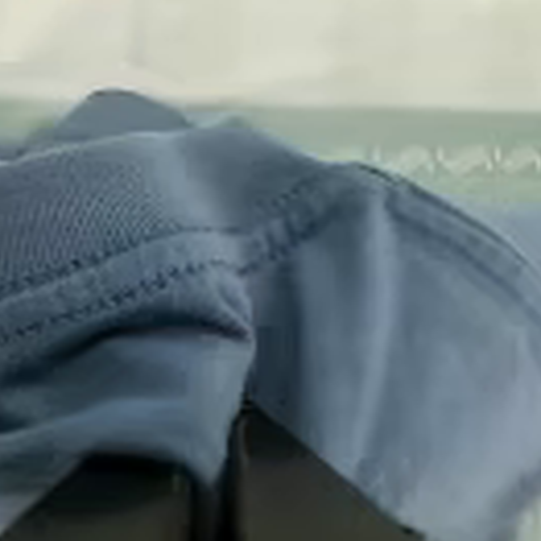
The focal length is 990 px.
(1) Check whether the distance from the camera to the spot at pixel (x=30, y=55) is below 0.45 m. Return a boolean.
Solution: True
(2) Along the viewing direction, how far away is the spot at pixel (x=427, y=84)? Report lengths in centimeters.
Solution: 36.5 cm
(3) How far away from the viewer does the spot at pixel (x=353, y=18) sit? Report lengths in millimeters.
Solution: 336 mm
